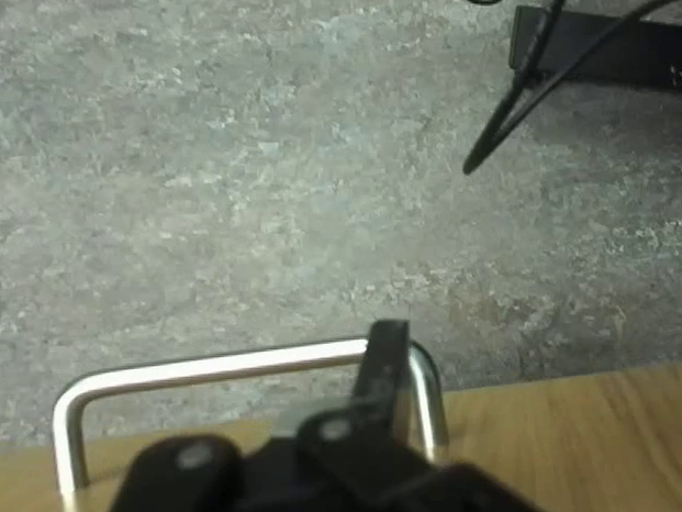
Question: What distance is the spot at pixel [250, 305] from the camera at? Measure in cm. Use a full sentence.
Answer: From the lens, the spot at pixel [250, 305] is about 104 centimetres away.

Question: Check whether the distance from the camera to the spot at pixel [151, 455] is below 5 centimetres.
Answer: no

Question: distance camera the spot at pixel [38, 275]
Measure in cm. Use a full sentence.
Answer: Relative to the camera, the spot at pixel [38, 275] sits at a depth of 109 centimetres.

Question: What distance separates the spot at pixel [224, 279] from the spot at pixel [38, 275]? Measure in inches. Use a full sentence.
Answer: In the real scene, the spot at pixel [224, 279] and the spot at pixel [38, 275] are separated by 9 inches, point to point.

